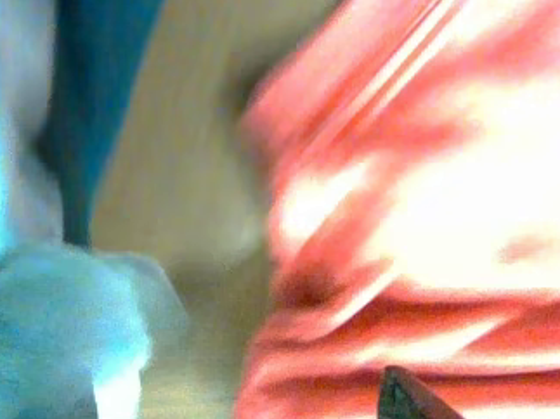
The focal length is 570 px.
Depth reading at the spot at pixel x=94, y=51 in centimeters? approx. 14.1 cm
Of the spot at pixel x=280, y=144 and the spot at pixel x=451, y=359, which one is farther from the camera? the spot at pixel x=451, y=359
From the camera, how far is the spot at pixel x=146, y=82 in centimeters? approx. 16.0 cm
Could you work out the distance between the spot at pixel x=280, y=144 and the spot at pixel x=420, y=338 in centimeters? approx. 8.2 cm
